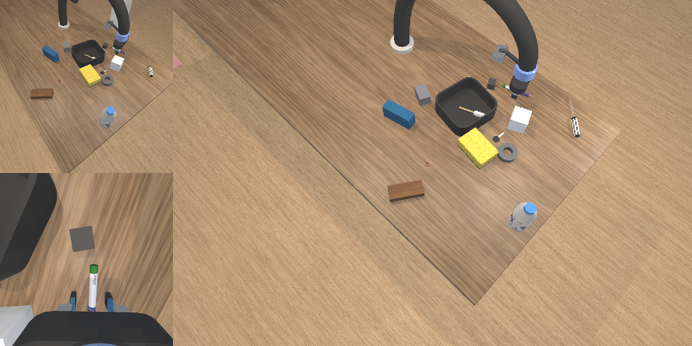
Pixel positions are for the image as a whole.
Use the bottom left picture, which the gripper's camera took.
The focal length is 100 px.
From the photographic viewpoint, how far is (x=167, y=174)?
0.430 feet

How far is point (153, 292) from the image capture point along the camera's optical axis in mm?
161

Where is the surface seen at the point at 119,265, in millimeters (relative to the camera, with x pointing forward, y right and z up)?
(152, 53, -9)

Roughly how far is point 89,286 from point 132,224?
0.369ft

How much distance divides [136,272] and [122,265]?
0.027 metres

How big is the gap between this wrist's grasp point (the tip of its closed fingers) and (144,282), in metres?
0.092

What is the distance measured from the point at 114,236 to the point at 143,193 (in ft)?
0.232

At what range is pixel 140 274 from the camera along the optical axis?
0.155 m

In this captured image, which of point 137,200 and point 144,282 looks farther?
point 144,282

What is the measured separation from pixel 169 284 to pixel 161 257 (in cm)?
4.9

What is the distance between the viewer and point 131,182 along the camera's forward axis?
0.132 m

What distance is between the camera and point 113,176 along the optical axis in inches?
5.12

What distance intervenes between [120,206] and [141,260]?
88 millimetres

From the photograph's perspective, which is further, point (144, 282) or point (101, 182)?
point (144, 282)

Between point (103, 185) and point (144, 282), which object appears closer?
point (103, 185)

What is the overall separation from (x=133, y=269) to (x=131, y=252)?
0.027 meters

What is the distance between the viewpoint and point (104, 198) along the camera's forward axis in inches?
5.30

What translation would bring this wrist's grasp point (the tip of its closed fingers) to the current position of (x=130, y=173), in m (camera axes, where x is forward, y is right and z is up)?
(-0.026, 0.053, 0.178)

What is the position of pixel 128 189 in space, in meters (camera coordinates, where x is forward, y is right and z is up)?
(0.133, 0.059, 0.098)

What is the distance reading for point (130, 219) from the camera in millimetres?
140

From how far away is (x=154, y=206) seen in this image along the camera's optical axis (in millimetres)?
138

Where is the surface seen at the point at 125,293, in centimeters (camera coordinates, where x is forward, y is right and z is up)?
(16.0, 6.6, -5.7)

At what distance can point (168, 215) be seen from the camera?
0.461ft
